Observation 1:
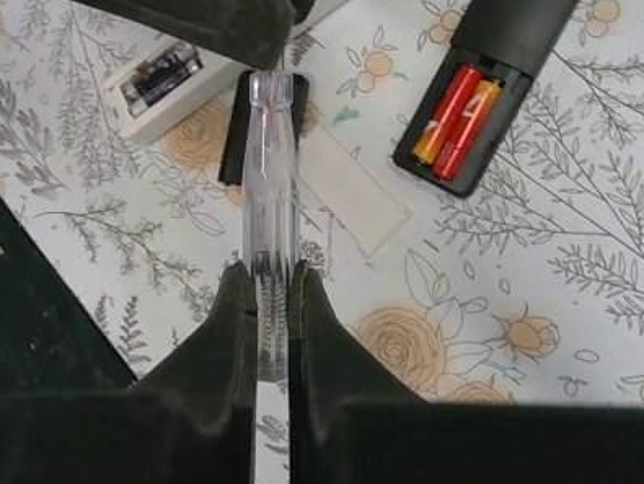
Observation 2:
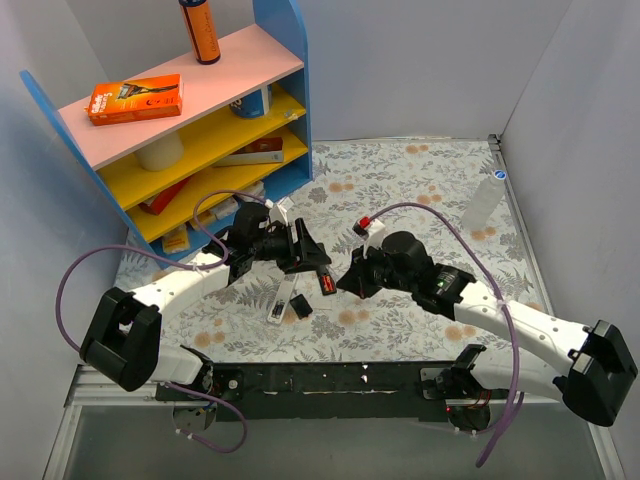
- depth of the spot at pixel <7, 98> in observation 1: 36.9 cm
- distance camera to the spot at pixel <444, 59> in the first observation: 27.8 cm
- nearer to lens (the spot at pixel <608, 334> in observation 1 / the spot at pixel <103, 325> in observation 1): the spot at pixel <608, 334> in observation 1
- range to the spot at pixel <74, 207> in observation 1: 34.7 cm
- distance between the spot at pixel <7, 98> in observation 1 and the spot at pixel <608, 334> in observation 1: 34.3 cm
